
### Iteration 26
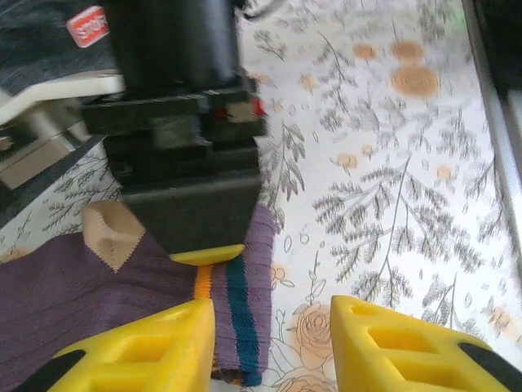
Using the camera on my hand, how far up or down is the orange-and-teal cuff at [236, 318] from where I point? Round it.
down by 5 cm


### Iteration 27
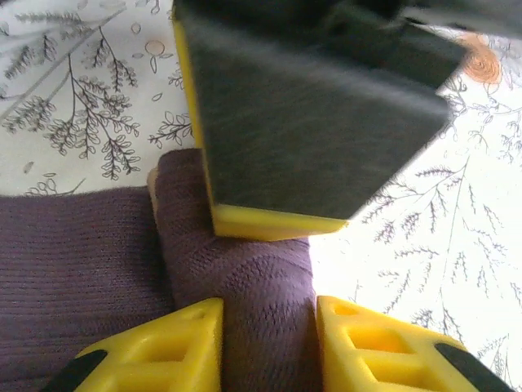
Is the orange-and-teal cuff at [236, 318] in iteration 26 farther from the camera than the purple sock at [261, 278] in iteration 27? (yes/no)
yes


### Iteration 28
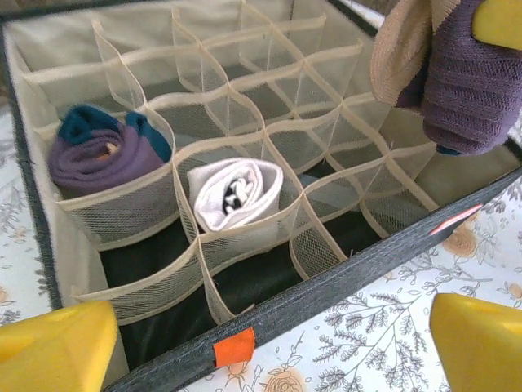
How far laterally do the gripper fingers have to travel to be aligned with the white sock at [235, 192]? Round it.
left by 2 cm


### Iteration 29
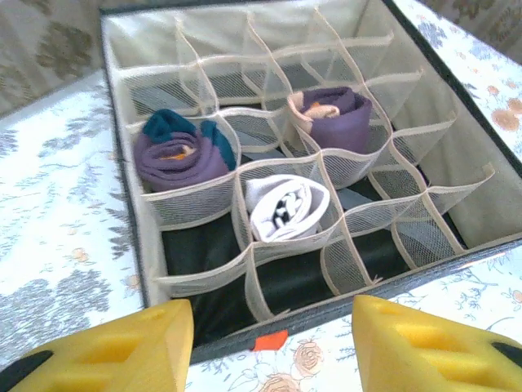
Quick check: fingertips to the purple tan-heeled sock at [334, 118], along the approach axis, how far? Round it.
21 cm

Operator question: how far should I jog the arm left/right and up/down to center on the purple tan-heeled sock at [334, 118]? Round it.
right by 6 cm; up by 1 cm

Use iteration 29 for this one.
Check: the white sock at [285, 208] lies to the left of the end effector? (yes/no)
no

